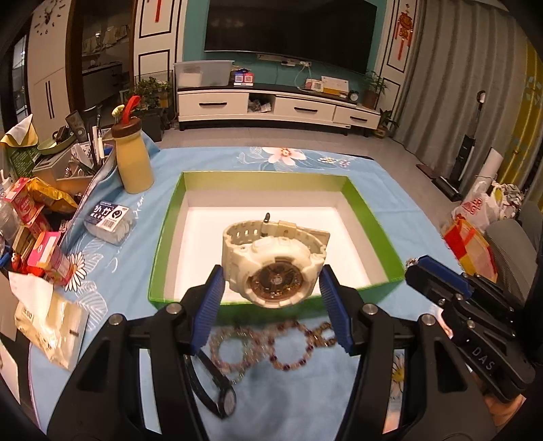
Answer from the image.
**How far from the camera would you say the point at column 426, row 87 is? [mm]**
1575 millimetres

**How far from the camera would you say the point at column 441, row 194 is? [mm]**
1474 millimetres

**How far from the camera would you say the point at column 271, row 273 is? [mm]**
102 millimetres

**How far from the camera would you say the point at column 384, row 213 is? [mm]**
397 millimetres

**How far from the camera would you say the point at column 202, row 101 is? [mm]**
1471 millimetres

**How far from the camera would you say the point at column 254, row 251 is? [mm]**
97 millimetres

